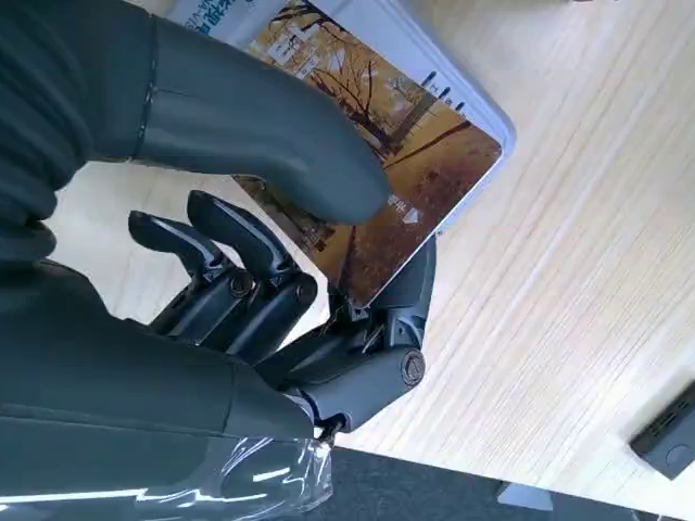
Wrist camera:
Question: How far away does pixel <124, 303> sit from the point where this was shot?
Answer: approximately 21.4 centimetres

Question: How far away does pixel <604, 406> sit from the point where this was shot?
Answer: approximately 30.7 centimetres

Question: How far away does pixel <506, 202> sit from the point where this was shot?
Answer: approximately 22.6 centimetres

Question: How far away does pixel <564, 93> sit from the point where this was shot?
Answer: approximately 21.0 centimetres

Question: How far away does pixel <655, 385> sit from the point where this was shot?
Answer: approximately 31.1 centimetres

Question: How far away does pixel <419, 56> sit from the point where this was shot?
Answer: approximately 18.0 centimetres

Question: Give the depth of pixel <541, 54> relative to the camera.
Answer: approximately 20.0 centimetres

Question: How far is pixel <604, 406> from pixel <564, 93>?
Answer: approximately 21.6 centimetres

